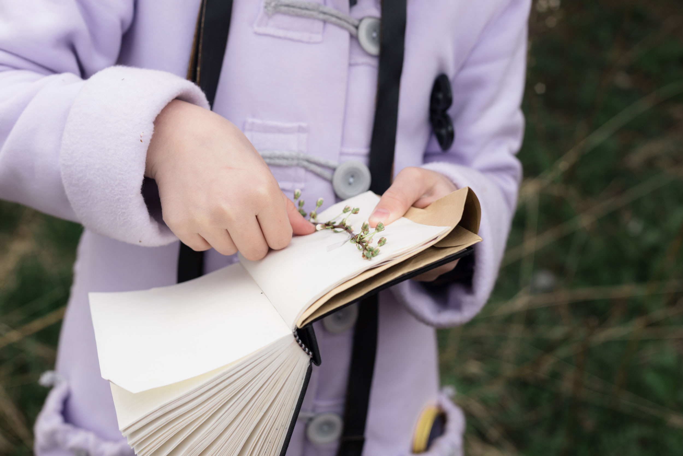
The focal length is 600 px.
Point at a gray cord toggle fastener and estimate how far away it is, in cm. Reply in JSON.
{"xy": [339, 178], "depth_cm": 36.0}
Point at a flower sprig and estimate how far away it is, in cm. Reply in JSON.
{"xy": [346, 228], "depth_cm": 31.0}
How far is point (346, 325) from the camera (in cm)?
37.9
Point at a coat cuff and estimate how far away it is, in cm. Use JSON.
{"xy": [117, 150], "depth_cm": 28.8}
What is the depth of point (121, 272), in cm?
37.7
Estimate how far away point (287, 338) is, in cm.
27.1
